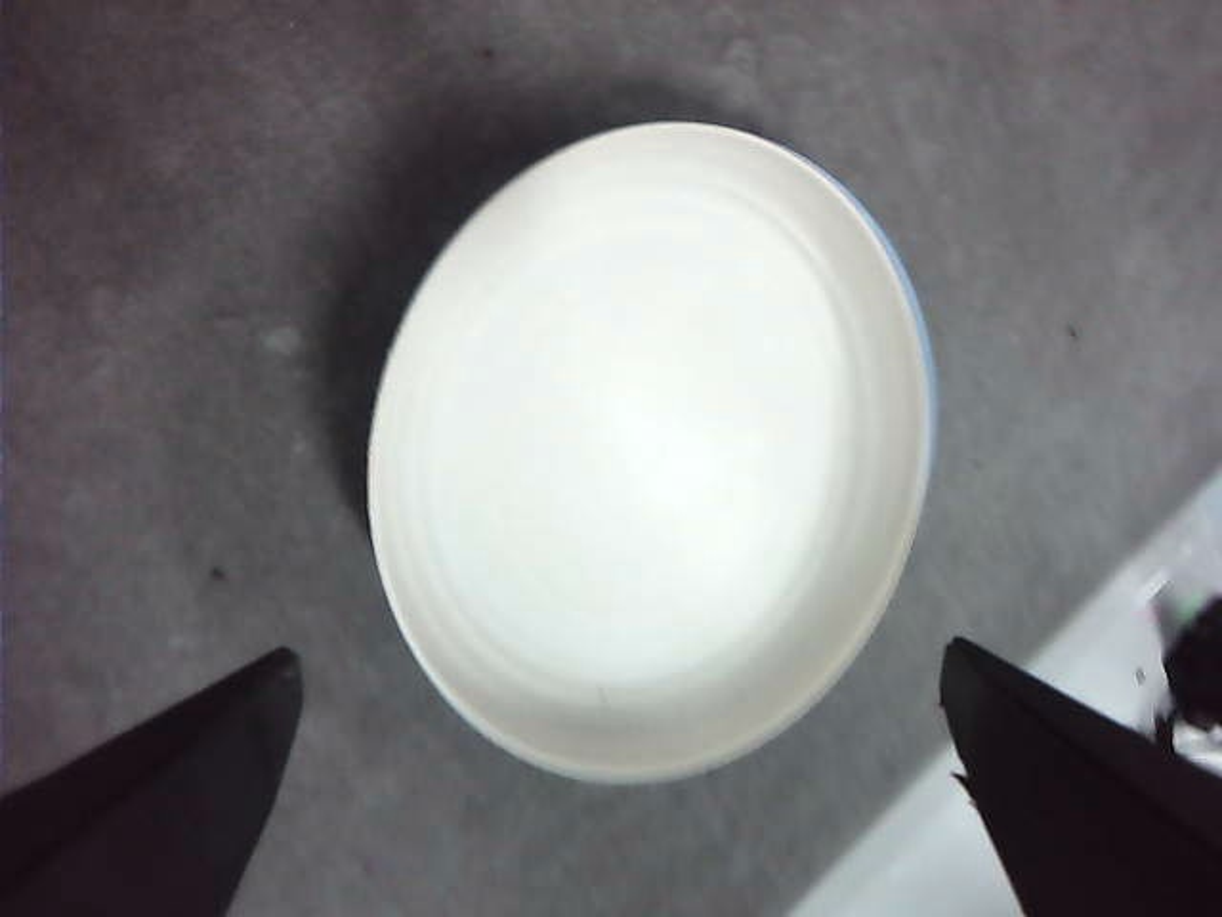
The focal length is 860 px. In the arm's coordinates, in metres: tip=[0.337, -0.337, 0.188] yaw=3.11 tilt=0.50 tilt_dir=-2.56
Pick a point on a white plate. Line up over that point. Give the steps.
White plate: pixel (650, 447)
Spot straight below the gripper: (424, 523)
Offset right in the image ≈ 0.074 m
Offset up in the image ≈ 0.020 m
Image right, in the arm's axes = (cos(yaw), sin(yaw)) = (cos(3.11), sin(3.11)) = (-1.000, 0.032)
Image up, in the arm's axes = (-sin(yaw), cos(yaw)) = (-0.032, -1.000)
Move = offset right · image right + offset up · image up = 0.074 · (-1.000, 0.032) + 0.020 · (-0.032, -1.000) = (-0.075, -0.018) m
Goal = tip + move = (0.337, -0.337) + (-0.075, -0.018) = (0.262, -0.355) m
Length of the move = √((-0.075)² + (-0.018)²) = 0.077 m
Lined up before the move (within 0.02 m)? 0.077 ≥ 0.02, so no
